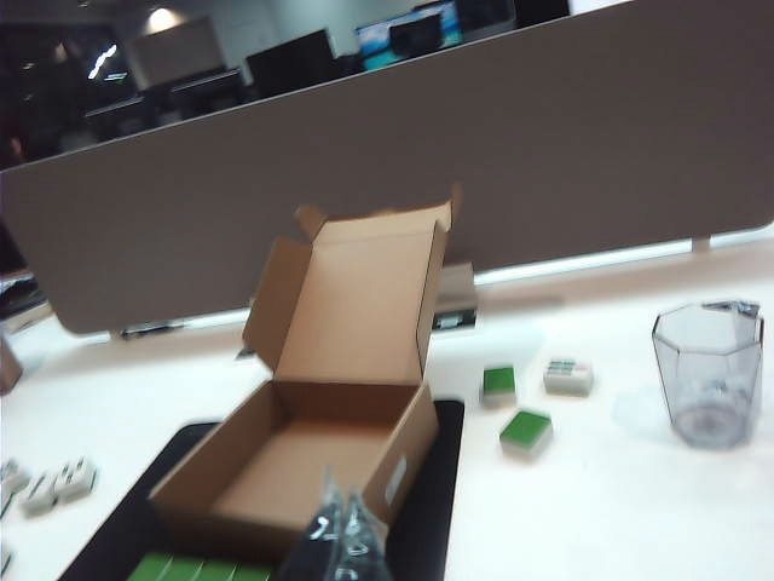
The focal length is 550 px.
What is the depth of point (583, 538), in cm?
41.2
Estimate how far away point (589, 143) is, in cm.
71.5
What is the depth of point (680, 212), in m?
0.745
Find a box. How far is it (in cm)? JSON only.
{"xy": [217, 483], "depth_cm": 55.5}
